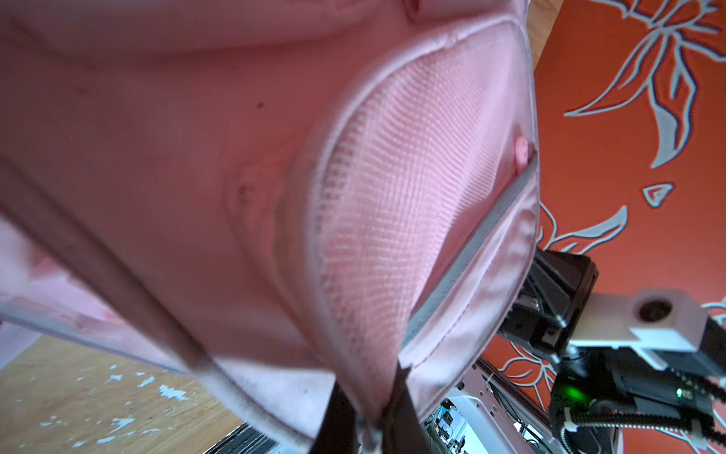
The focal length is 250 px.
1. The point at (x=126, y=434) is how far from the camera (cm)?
The point at (x=126, y=434) sits about 20.2 cm away.
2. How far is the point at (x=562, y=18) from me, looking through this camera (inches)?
It's roughly 19.4 in from the lens.
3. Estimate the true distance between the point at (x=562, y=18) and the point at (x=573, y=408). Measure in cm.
Just about 61.5 cm.
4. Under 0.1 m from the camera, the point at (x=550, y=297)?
no
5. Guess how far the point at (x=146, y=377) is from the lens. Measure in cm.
19.2 cm from the camera.
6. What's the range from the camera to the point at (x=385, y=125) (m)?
About 0.061 m.
